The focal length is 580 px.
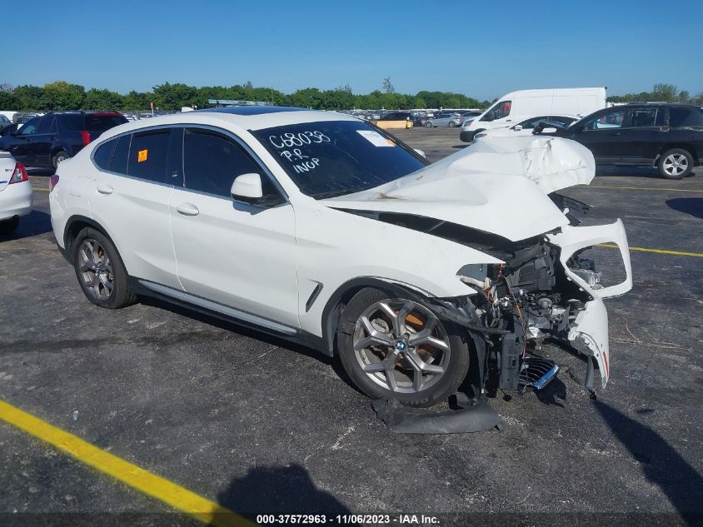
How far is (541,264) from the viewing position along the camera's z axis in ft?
11.9

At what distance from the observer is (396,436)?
3.28 m

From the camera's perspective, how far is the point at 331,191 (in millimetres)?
3932

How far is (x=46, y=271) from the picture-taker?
6.70 meters

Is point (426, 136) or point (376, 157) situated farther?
point (426, 136)

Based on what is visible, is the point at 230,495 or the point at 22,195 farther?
the point at 22,195

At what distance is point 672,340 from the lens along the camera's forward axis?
14.6 feet

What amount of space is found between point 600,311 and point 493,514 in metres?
1.46

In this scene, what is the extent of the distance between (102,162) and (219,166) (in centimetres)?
152

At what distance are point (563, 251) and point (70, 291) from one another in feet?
15.8

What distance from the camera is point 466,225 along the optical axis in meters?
3.27

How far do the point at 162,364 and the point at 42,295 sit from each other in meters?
2.38

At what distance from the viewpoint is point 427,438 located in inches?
128

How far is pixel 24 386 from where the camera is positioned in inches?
156

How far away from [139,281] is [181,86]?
40.2 metres

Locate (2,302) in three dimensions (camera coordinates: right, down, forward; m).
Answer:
(-3.41, 0.38, 5.66)

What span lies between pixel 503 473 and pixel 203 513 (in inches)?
58.5

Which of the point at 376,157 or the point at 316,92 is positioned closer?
the point at 376,157

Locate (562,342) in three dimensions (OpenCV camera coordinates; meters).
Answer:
(1.46, 0.55, 4.01)

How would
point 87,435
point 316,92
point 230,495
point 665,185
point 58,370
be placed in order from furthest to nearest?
point 316,92
point 665,185
point 58,370
point 87,435
point 230,495

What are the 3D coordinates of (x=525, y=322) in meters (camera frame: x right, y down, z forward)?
(1.04, 0.35, 3.47)

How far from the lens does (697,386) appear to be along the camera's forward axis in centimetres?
376

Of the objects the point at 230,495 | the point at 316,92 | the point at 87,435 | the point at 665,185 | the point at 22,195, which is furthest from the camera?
the point at 316,92
